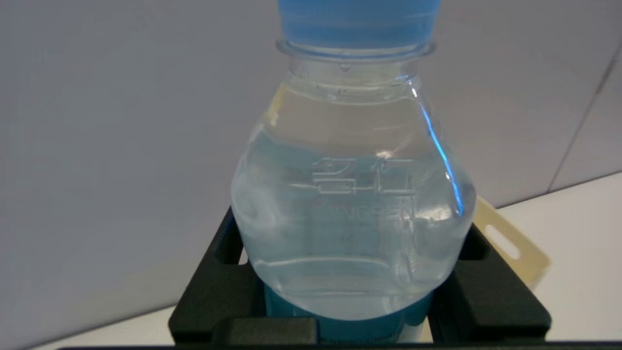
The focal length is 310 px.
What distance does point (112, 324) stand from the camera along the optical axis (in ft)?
1.157

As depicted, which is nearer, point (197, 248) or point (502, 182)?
point (197, 248)

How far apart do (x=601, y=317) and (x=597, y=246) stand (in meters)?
0.122

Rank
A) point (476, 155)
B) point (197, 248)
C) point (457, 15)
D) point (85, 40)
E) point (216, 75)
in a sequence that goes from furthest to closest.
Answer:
point (476, 155)
point (197, 248)
point (457, 15)
point (216, 75)
point (85, 40)

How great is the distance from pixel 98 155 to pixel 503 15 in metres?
0.379

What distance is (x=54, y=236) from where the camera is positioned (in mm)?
273

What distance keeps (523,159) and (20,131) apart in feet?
1.785

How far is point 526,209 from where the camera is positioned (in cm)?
49.1

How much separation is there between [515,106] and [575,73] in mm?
85

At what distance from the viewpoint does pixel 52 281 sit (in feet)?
0.977

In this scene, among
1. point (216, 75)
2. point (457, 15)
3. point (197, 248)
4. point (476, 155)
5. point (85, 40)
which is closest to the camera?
point (85, 40)

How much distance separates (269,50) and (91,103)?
0.135 meters

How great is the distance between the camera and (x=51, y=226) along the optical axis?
267 mm

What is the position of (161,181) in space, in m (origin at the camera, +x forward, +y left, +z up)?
(0.278, 0.138, -0.002)

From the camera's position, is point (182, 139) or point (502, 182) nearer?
point (182, 139)

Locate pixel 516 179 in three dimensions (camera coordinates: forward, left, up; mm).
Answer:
(457, -294, -1)

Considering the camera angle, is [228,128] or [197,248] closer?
[228,128]

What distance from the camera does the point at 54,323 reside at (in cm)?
32.6

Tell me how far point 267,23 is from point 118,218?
0.217 metres

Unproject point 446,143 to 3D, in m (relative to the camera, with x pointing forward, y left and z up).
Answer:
(0.348, -0.146, 0.040)

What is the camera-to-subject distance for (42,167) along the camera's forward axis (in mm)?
238

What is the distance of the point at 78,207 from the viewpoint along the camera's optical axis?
266 mm

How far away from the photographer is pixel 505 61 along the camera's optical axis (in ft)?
1.070
